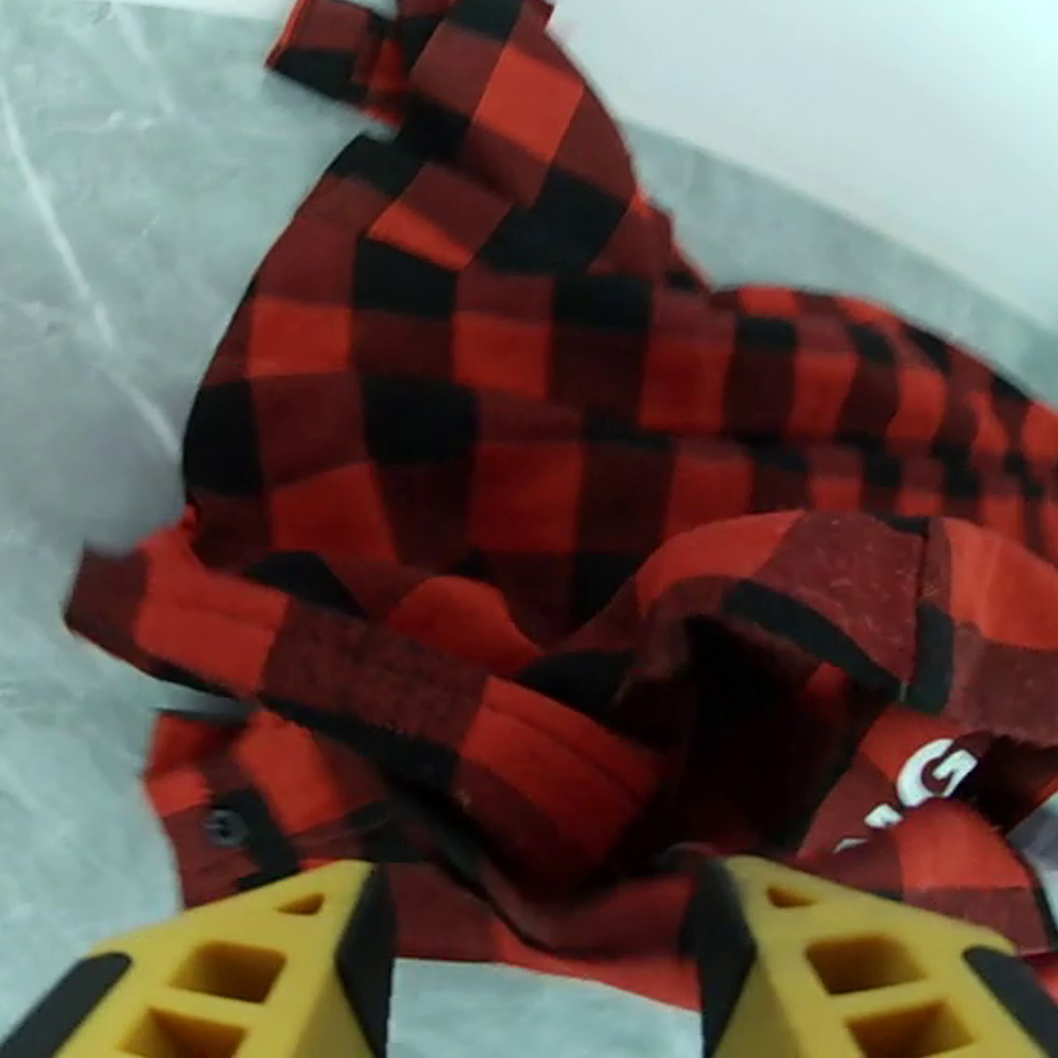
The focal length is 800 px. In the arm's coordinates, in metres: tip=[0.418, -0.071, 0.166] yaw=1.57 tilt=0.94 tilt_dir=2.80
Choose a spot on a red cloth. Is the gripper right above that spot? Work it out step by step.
Red cloth: at (592, 568)
Where the gripper would land: (385, 848)
Offset right in the picture ≈ 0.082 m
Offset up in the picture ≈ 0.095 m
Picture right, in the arm's axes = (cos(yaw), sin(yaw)) = (cos(1.57), sin(1.57)) = (0.001, 1.000)
Picture up, in the arm's axes = (-sin(yaw), cos(yaw)) = (-1.000, 0.001)
Move = offset right · picture right + offset up · picture up = 0.082 · (0.001, 1.000) + 0.095 · (-1.000, 0.001) = (-0.095, 0.082) m
Goal = tip + move = (0.418, -0.071) + (-0.095, 0.082) = (0.323, 0.011) m
Distance to move = √((-0.095)² + 0.082²) = 0.125 m
Lined up (within 0.02 m)? 0.125 ≥ 0.02, so no
